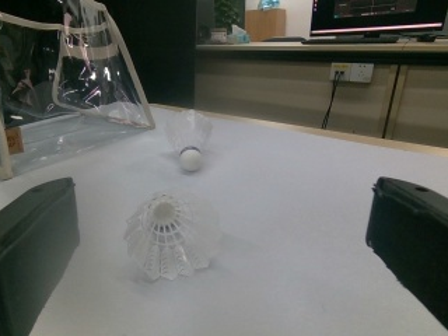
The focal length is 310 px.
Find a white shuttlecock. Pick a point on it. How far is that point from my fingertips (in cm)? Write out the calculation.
Where the fingertips would meet: at (218, 185), depth ≈ 11.2 cm
White shuttlecock: at (172, 234), depth ≈ 20.6 cm
Ahead = object depth − fingertip depth = 20.6 − 11.2 = 9.4 cm
Right of the fingertips ≈ -2.3 cm
Down from the fingertips ≈ 3.9 cm
Distance = √(ahead² + right² + down²) = √(9.4² + (-2.3)² + 3.9²) = 10.4 cm
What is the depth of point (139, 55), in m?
1.058
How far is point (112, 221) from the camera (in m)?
0.268
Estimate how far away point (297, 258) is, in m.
0.218
